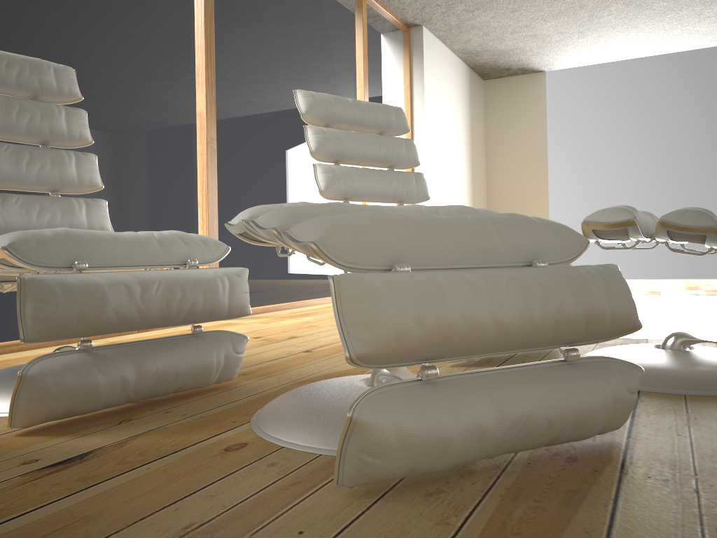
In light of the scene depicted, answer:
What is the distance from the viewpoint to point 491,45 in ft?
20.9

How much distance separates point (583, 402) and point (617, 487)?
0.47ft

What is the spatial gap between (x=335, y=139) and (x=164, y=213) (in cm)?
108

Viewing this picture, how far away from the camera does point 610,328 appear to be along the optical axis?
1015mm

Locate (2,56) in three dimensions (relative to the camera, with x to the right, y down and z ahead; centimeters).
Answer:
(-106, -57, 184)

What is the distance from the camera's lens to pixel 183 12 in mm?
3116

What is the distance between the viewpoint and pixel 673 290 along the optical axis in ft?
16.1

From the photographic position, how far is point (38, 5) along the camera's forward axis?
2393mm

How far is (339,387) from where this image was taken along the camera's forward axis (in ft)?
4.08

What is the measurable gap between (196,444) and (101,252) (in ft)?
1.61

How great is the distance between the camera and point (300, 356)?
6.66 ft

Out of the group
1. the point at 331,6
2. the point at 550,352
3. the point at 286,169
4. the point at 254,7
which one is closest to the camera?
the point at 550,352

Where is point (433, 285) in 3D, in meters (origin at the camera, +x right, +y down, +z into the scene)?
(0.10, 0.05, 0.85)

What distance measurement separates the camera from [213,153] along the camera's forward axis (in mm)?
3267

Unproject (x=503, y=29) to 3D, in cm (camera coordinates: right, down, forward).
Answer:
(138, -210, 590)

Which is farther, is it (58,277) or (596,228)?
(596,228)

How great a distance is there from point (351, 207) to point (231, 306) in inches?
20.1

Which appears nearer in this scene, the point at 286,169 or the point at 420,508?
the point at 420,508

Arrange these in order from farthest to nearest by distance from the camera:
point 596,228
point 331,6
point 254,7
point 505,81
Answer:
point 505,81 > point 331,6 > point 254,7 > point 596,228

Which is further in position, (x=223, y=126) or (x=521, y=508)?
(x=223, y=126)

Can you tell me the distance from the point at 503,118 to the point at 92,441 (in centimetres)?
707

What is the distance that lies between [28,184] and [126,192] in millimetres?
971

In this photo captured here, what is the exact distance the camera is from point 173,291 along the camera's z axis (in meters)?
1.35
